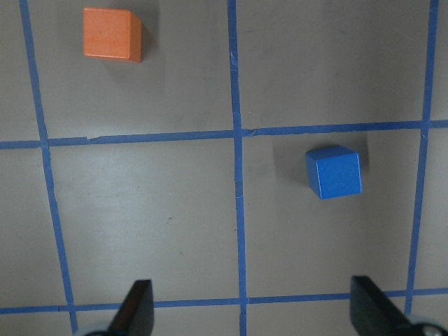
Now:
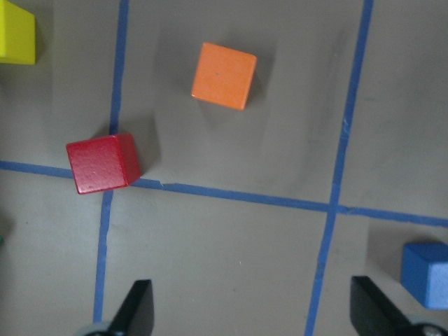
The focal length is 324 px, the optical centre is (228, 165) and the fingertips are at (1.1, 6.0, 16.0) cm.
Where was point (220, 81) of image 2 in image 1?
[104, 37]
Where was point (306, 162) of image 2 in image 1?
[207, 97]
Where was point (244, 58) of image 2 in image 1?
[120, 14]
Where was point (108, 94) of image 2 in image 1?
[25, 70]
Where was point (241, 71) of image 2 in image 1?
[119, 25]
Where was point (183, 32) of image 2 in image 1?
[75, 3]
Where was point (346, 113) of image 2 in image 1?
[231, 48]
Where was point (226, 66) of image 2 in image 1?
[106, 23]
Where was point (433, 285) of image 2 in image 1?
[322, 178]
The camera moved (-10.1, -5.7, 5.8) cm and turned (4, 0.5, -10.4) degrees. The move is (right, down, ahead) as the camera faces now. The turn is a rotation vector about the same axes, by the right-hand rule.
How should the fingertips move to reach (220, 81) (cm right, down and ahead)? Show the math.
Match in image 1: (104, 37)
Lens distortion: small
With the camera's turn undone = (104, 37) rotated by (-4, -0.5, 10.4) degrees = (127, 42)
Disparity in x = 127 − 220 = -93 px
Pixels from centre = 127 − 228 = -101 px
Depth = (focal length × move right − pixels from centre × move ahead) / disparity = (324 × (-10.1) − (-101) × 5.8) / (-93) = (-3272.4 − (-585.8)) / (-93) = -2686.6 / (-93) = 28.9 cm
Right of the camera = (x − centre x) × depth / focal length = (220 − 228) × 28.9 / 324 = -0.7 cm
Down from the camera = (y − centre y) × depth / focal length = (81 − 165) × 28.9 / 324 = -7.5 cm
Offset = (right, down, depth) − fingertips = (-0.7, -7.5, 28.9) − (1.1, 6.0, 16.0) = (-1.8, -13.5, 12.9) cm
Between the fingers? no
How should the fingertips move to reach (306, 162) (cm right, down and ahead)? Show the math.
Match in image 1: (207, 97)
Lens distortion: small
With the camera's turn undone = (207, 97) rotated by (-4, -0.5, 10.4) degrees = (215, 117)
Disparity in x = 215 − 306 = -91 px
Pixels from centre = 215 − 228 = -13 px
Depth = (focal length × move right − pixels from centre × move ahead) / disparity = (324 × (-10.1) − (-13) × 5.8) / (-91) = (-3272.4 − (-75.4)) / (-91) = -3197 / (-91) = 35.1 cm
Right of the camera = (x − centre x) × depth / focal length = (306 − 228) × 35.1 / 324 = 8.5 cm
Down from the camera = (y − centre y) × depth / focal length = (162 − 165) × 35.1 / 324 = -0.3 cm
Offset = (right, down, depth) − fingertips = (8.5, -0.3, 35.1) − (1.1, 6.0, 16.0) = (7.4, -6.3, 19.1) cm
Between the fingers? no
